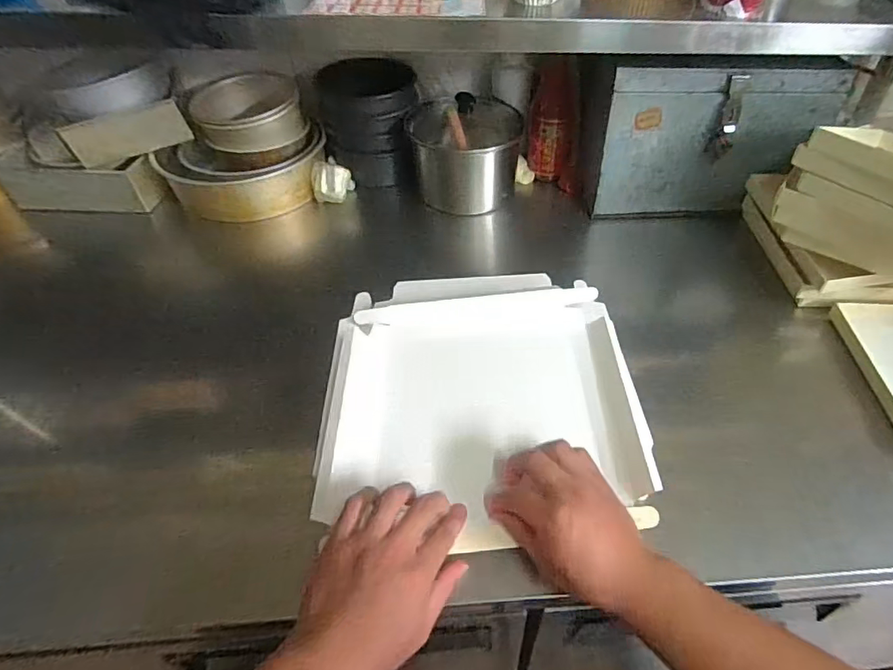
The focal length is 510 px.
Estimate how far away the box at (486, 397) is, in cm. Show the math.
Opposite edges: (312, 472), (659, 472)
Actual size ≈ 39.2 cm
Size in pixels = 659 − 312 = 347 px
Distance = focal length × actual size / size in pixels = 510 × 39.2 / 347 = 57.6 cm
